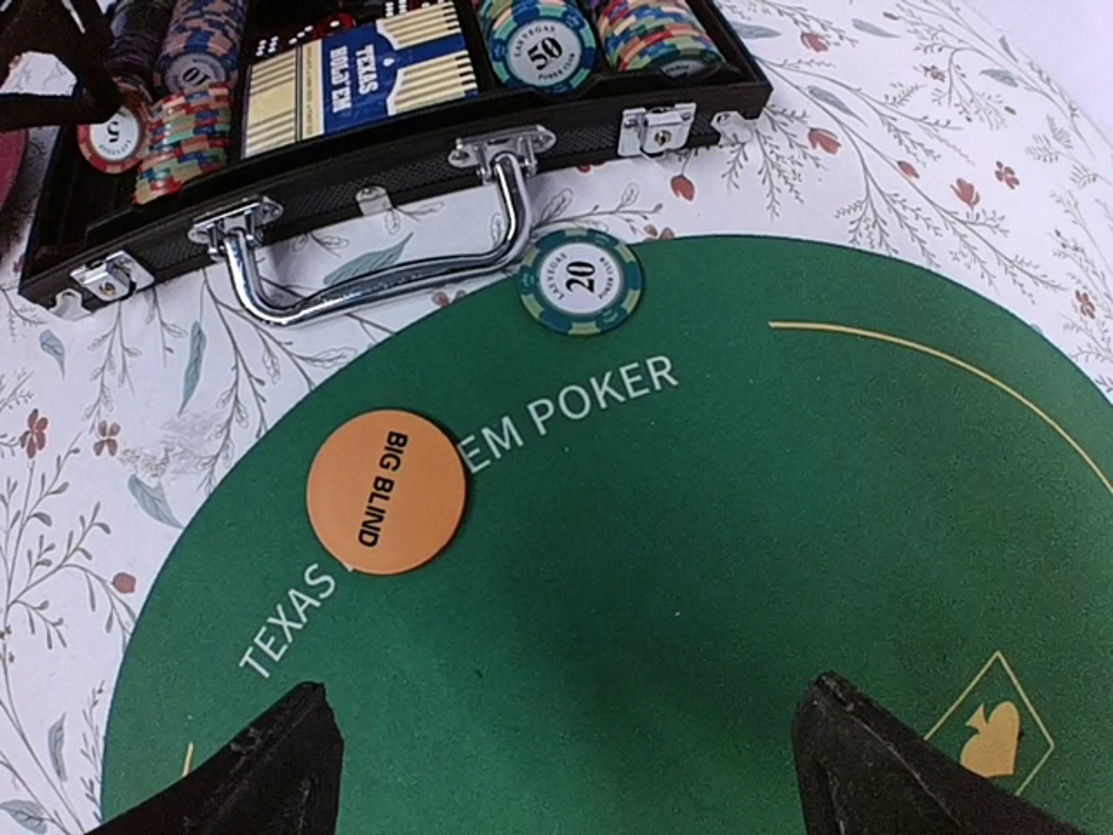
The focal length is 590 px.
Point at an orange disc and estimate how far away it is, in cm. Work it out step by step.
Pixel: (388, 486)
Edge pixels: (386, 411), (386, 574)
Size in pixels = 574 − 411 = 163 px
Actual size ≈ 4.8 cm
Distance = focal length × actual size / size in pixels = 590 × 4.8 / 163 = 17.4 cm
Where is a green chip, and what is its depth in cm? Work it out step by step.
Pixel: (581, 279)
Edge pixels: (519, 281), (642, 281)
Size in pixels = 642 − 519 = 123 px
Actual size ≈ 4.0 cm
Distance = focal length × actual size / size in pixels = 590 × 4.0 / 123 = 19.2 cm
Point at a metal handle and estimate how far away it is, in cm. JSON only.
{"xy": [230, 233], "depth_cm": 17.1}
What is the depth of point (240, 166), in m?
0.163
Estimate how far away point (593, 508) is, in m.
0.169
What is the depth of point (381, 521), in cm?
16.4
